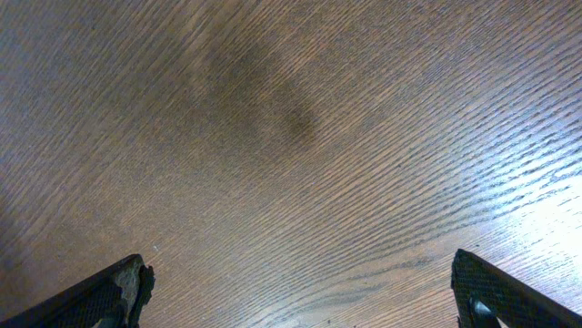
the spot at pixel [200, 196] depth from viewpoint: 19.0 cm
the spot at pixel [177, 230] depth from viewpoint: 20.1 cm
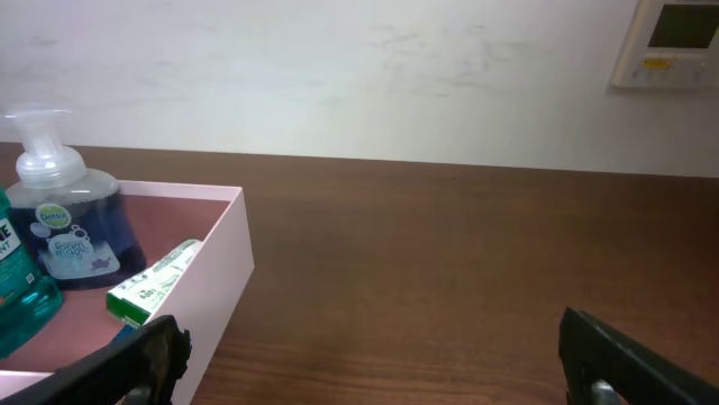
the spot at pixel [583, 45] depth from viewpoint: 51.7 cm
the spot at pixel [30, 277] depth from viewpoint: 28.7 cm
